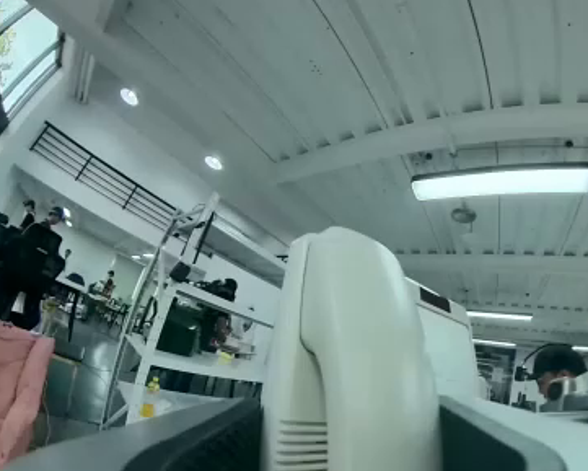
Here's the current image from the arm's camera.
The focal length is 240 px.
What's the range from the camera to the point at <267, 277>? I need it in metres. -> 2.46 meters
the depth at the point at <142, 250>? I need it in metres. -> 6.66 meters
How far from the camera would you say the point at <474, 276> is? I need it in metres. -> 2.92 meters
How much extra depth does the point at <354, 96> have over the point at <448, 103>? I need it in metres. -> 0.26 meters
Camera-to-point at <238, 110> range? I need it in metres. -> 2.05 meters
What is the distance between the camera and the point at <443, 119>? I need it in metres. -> 1.35 meters
